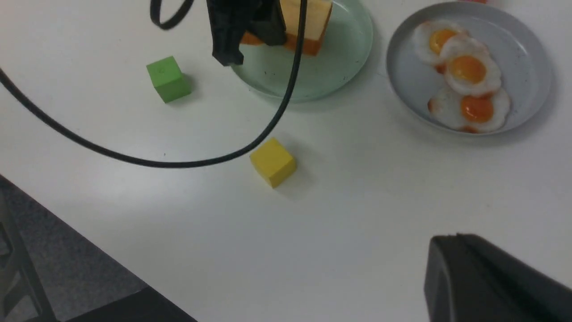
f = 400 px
The range from the camera to the point at (418, 37) is 20.1 in.
In the real scene, the point at (334, 18) and the point at (418, 37) are separated by 4.4 in, point to point.
The distance between the lens and the point at (216, 163) is 18.5 in.
Between the point at (270, 227) and the point at (396, 95), the distance is 8.3 in.
Going straight from the point at (216, 163) to the point at (197, 295) covers 5.7 in.
The distance from the camera to the point at (334, 18) comes out to 21.1 in.
